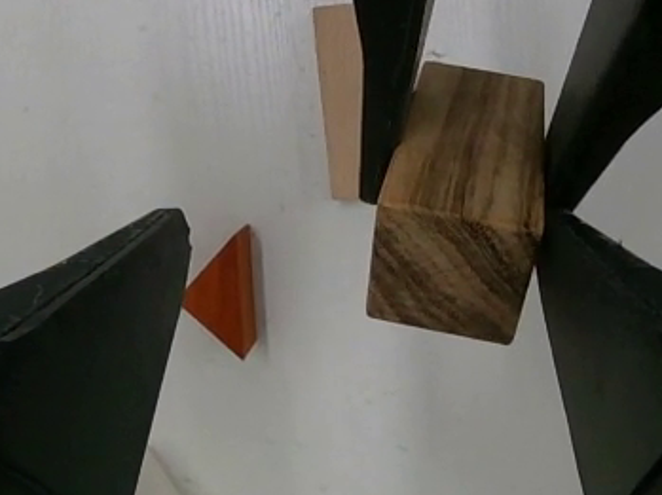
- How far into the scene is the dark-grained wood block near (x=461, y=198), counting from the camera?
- 134 millimetres
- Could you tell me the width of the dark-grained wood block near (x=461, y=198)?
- 29 millimetres
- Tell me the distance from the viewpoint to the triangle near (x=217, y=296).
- 333 millimetres
